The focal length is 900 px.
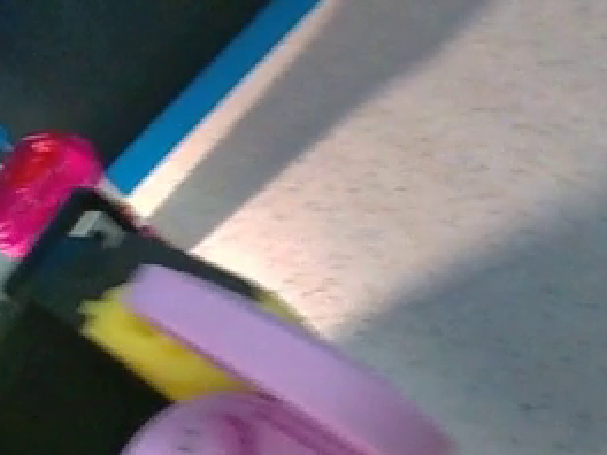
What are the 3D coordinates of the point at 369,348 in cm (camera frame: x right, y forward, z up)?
(3.4, 48.5, -6.5)

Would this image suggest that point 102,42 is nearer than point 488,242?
No

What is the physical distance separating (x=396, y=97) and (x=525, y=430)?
25.5cm

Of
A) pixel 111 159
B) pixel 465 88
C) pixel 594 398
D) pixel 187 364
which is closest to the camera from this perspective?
pixel 187 364

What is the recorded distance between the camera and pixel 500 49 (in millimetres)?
561

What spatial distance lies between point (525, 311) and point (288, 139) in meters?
0.243

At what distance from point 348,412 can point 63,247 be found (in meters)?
0.114

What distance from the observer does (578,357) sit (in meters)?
0.415

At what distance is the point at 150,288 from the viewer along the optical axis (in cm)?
14.0

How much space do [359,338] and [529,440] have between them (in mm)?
117

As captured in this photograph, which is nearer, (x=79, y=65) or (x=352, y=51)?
(x=352, y=51)

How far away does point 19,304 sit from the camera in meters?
0.201

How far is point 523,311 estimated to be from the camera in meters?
0.444

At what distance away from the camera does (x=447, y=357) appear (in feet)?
1.490

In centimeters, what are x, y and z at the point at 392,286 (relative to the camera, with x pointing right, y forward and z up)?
(4.7, 50.2, -3.3)

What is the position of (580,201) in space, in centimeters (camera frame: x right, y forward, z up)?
(13.6, 46.2, 1.3)

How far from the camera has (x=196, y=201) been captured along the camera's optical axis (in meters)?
0.653

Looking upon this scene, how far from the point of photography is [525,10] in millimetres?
566

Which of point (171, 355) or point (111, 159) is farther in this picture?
point (111, 159)

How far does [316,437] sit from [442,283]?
341mm

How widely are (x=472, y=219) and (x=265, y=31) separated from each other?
1.047ft

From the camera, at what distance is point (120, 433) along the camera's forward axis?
0.215 metres

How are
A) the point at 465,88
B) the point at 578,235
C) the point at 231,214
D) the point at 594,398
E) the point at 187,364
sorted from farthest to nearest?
the point at 231,214 → the point at 465,88 → the point at 578,235 → the point at 594,398 → the point at 187,364
